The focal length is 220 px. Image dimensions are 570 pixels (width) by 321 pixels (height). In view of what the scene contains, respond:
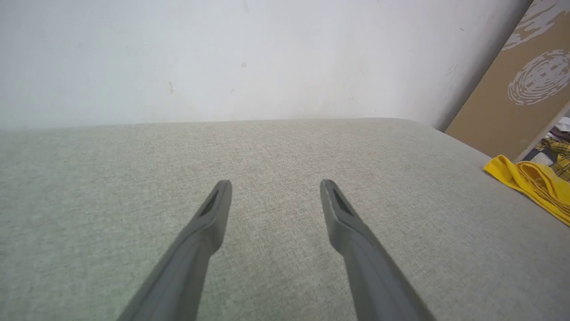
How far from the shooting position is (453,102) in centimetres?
82.7

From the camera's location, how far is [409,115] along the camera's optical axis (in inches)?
29.01

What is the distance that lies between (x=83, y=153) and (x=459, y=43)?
3.016ft

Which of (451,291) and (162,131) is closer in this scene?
(451,291)

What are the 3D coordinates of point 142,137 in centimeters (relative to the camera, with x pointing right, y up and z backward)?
(-13.0, 3.1, -19.7)

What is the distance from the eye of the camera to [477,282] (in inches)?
5.60

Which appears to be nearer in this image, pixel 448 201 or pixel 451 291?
pixel 451 291

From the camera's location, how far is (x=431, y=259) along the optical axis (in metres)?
0.152

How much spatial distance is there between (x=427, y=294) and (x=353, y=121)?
0.300 m

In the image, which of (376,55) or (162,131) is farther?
(376,55)

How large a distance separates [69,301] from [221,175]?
4.25 inches

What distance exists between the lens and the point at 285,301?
107mm

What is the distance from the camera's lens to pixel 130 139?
19.0cm

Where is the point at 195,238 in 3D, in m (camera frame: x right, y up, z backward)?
(-0.030, -0.023, -0.073)

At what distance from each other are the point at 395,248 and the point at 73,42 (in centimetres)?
45.0

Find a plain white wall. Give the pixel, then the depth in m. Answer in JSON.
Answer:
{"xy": [222, 58], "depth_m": 0.381}

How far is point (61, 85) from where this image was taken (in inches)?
11.85

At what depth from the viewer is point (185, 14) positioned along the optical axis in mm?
320
